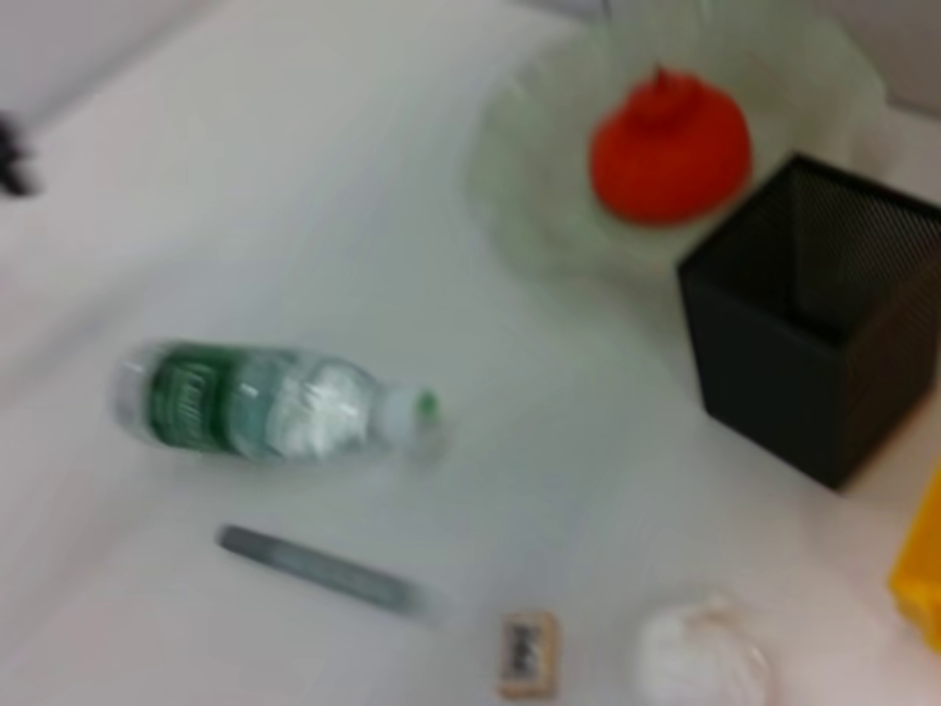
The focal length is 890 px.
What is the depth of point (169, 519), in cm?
47.0
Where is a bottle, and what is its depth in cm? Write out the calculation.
Position in the image: (266, 406)
Edge pixels: (113, 395), (439, 415)
Size in pixels = √((439 − 113)² + (415 − 395)²) = 327 px
Physical size ≈ 17.2 cm
Depth = focal length × physical size ÷ size in pixels = 890 × 17.2 ÷ 327 = 46.8 cm
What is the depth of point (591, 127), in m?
0.54
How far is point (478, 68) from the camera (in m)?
0.62
